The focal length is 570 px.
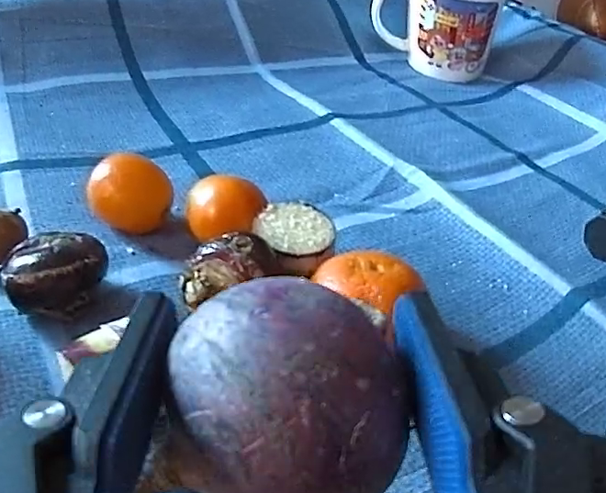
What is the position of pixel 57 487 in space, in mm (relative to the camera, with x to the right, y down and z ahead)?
(-34, 35, 69)

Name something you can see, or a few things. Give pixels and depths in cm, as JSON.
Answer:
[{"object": "large purple fruit", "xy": [291, 406], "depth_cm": 8.7}, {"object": "mug", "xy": [446, 29], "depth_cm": 44.4}]

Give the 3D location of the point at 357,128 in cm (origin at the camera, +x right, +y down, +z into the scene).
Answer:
(3.6, -7.7, 36.2)

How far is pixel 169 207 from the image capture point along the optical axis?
0.823 feet

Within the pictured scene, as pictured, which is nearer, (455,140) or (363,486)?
(363,486)

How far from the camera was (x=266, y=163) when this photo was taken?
319mm

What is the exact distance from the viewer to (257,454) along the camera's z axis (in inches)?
3.37

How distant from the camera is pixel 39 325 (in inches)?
7.69

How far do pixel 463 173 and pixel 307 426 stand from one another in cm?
27.2

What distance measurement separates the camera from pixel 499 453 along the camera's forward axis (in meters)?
0.08

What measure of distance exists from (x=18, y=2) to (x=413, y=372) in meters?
0.42

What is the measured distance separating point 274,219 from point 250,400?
140 mm

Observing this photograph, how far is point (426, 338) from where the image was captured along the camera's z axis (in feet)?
0.33

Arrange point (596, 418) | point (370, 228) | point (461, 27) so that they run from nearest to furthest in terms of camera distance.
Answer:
1. point (596, 418)
2. point (370, 228)
3. point (461, 27)

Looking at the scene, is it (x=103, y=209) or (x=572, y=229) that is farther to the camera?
(x=572, y=229)

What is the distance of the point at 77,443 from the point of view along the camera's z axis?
0.07m

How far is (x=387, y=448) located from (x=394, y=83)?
1.327 ft

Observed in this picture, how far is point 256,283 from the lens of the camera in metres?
0.10
